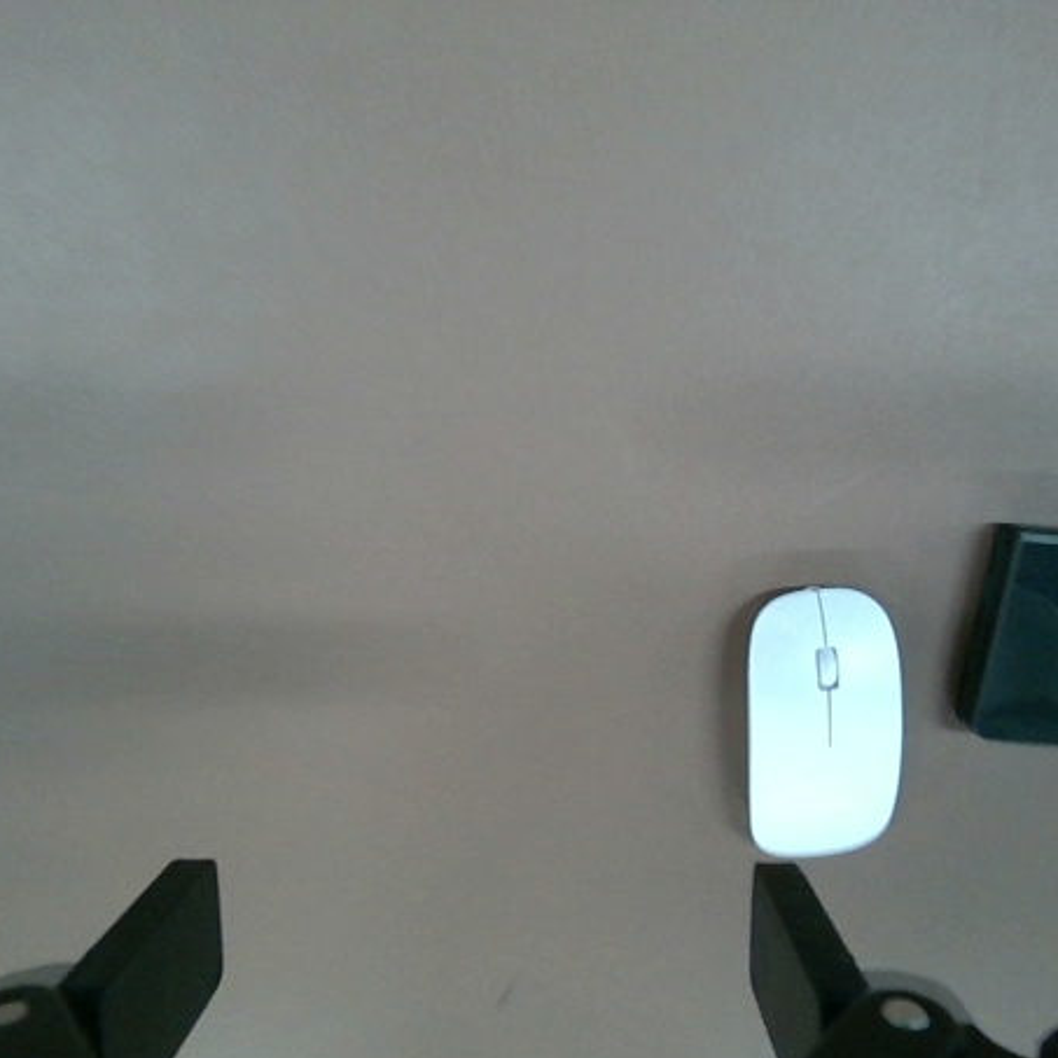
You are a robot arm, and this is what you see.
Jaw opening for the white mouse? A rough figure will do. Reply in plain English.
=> I'd put it at 2 inches.
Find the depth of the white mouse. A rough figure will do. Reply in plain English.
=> Roughly 13 inches.
